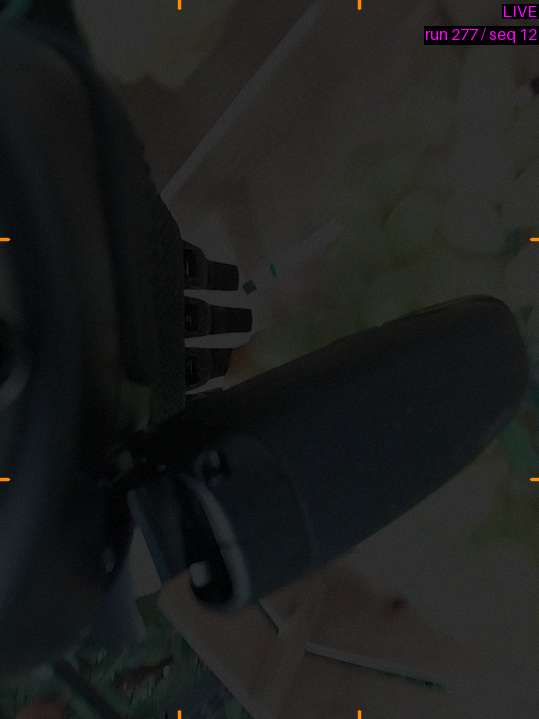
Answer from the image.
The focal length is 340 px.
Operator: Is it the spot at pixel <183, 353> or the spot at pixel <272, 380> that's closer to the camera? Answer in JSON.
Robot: {"value": "spot at pixel <272, 380>"}
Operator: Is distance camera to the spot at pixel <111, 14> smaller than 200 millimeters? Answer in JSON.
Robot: {"value": true}
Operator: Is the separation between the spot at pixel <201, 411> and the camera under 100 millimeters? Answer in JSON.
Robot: {"value": true}
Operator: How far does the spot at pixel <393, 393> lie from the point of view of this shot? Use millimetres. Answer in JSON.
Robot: {"value_mm": 69}
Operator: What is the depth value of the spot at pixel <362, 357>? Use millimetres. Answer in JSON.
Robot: {"value_mm": 70}
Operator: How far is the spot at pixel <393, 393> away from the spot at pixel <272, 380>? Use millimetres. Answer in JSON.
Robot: {"value_mm": 25}
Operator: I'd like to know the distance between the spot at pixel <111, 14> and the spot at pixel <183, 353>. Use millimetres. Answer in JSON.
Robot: {"value_mm": 75}
